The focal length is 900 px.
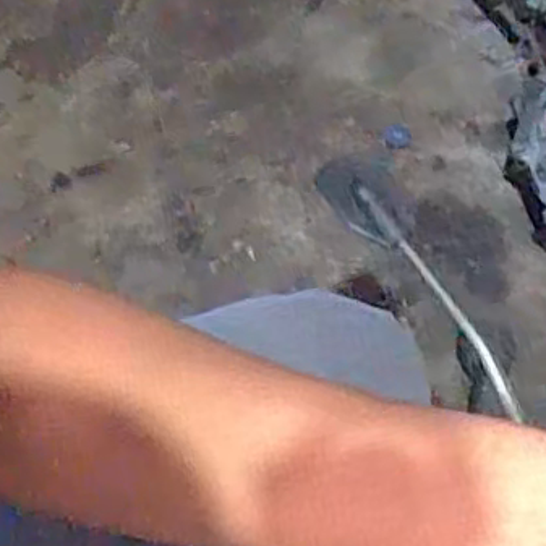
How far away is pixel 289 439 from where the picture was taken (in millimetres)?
325

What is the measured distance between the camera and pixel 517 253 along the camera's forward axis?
1.026m

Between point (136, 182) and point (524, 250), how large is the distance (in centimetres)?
45.0

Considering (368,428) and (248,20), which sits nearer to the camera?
(368,428)

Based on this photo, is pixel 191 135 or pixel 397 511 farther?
pixel 191 135

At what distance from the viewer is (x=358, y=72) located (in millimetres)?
1180

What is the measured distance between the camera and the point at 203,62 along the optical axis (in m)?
1.193

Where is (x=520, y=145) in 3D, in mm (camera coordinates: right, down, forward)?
(274, -143, 1004)

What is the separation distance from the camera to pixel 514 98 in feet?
3.654

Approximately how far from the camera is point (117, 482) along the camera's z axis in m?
0.352

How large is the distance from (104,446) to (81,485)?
0.077 ft

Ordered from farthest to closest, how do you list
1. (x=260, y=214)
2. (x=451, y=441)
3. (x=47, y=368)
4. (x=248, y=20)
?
(x=248, y=20) → (x=260, y=214) → (x=47, y=368) → (x=451, y=441)

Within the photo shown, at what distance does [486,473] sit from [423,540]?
31 millimetres

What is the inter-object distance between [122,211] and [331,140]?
10.25 inches

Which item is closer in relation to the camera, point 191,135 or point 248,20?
point 191,135

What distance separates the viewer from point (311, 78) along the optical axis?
1.177 m

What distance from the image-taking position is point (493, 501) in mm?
305

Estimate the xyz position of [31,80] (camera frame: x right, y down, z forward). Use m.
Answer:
(-0.301, -0.240, 1.097)

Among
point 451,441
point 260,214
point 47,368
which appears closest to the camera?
point 451,441

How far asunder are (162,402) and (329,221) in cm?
72.6

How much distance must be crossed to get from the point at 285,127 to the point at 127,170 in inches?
7.72

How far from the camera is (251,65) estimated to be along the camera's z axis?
3.915 ft

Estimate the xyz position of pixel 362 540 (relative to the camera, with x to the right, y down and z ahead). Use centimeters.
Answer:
(3.0, 9.2, 32.2)
